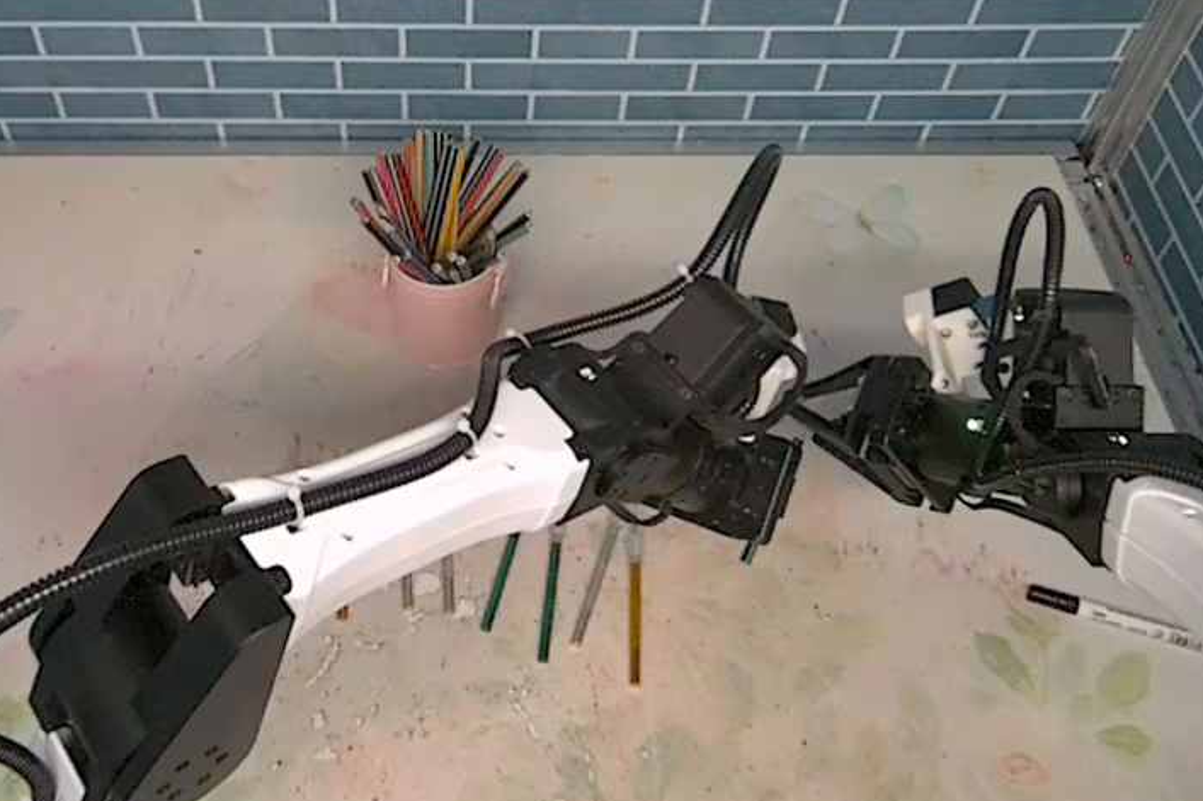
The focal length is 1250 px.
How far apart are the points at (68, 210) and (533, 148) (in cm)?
45.3
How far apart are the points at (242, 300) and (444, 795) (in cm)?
46.2
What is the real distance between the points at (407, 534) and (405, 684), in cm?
39.8
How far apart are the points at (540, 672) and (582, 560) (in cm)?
9.5
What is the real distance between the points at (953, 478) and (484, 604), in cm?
35.0
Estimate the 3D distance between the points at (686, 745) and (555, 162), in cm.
57.1
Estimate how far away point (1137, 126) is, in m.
1.235
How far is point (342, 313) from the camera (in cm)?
110.8
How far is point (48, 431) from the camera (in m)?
1.046
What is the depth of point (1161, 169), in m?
1.197
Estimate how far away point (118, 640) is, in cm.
52.3
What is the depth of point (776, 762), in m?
0.864
